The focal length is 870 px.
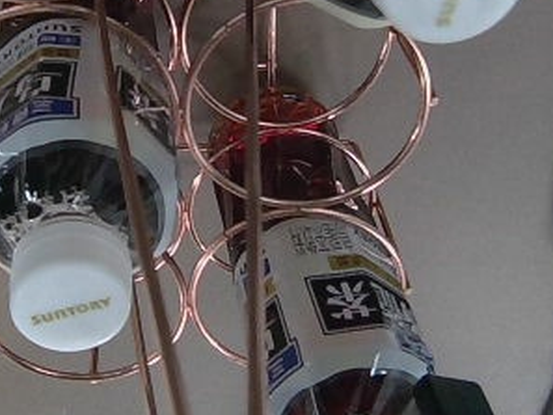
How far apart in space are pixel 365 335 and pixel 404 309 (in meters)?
0.028

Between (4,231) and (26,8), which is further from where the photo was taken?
(26,8)

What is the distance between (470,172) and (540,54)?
7.4 centimetres

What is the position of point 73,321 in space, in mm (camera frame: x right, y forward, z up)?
(-55, 234, -31)

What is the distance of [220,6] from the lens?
397 millimetres

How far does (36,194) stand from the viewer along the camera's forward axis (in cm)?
24.3

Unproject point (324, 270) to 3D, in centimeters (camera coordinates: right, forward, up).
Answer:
(1.8, 33.1, -2.3)

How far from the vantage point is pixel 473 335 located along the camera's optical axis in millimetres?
549

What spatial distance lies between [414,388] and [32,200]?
0.455 feet

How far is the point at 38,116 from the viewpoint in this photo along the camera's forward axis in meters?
0.256

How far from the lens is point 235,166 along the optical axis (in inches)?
15.90

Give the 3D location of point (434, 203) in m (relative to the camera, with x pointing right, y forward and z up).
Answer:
(0.085, 0.481, 0.003)

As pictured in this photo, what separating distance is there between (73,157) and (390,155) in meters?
0.242

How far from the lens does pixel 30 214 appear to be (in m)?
0.241

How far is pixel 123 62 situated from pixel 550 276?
0.319 metres

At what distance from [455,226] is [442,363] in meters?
0.112

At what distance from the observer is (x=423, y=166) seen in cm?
46.5

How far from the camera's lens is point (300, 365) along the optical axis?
30.4 centimetres

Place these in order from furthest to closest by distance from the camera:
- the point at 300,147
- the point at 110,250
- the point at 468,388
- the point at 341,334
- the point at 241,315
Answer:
the point at 241,315 > the point at 300,147 > the point at 341,334 > the point at 468,388 > the point at 110,250

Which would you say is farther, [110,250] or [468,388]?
[468,388]

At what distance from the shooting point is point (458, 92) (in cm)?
43.8

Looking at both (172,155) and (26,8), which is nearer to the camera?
(172,155)

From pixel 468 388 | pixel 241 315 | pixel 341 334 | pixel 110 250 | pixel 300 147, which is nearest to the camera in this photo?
pixel 110 250
